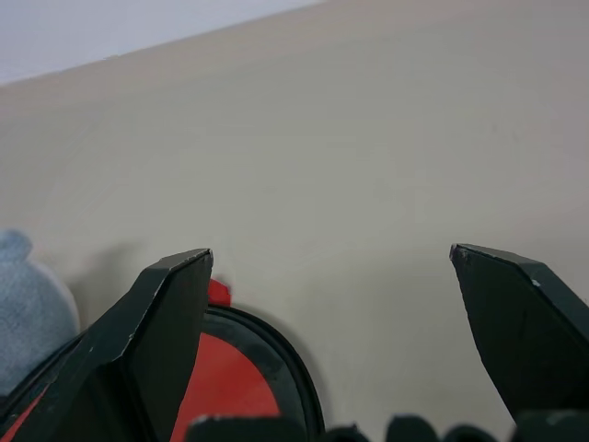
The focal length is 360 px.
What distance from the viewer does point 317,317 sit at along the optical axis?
0.589 ft

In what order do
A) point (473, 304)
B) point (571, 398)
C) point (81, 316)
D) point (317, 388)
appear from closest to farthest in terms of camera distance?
point (571, 398) → point (473, 304) → point (317, 388) → point (81, 316)

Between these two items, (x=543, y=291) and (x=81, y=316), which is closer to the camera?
(x=543, y=291)

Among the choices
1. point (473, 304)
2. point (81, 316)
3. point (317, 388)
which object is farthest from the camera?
point (81, 316)

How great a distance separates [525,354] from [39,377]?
0.221 meters

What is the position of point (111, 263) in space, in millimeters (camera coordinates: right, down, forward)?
(-117, 28, 237)

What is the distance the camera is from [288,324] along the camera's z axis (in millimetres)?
184

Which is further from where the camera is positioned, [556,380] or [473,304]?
[473,304]

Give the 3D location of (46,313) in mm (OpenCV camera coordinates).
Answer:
(-136, 52, 201)

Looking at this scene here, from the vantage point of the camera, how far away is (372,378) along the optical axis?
153 millimetres

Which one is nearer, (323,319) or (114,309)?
(114,309)

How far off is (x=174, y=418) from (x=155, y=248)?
179 mm

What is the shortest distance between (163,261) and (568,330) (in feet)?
0.262

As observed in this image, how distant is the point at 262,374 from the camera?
0.168m

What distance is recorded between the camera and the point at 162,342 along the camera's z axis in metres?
0.068

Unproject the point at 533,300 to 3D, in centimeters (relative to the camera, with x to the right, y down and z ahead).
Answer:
(4.7, 1.5, 6.9)

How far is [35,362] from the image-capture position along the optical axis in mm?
194

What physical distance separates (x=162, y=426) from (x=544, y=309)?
0.073m

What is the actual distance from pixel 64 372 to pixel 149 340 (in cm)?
1.3

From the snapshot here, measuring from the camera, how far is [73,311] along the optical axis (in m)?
0.213

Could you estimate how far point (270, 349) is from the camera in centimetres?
17.4

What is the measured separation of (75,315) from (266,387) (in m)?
0.129

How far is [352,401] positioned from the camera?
0.152m
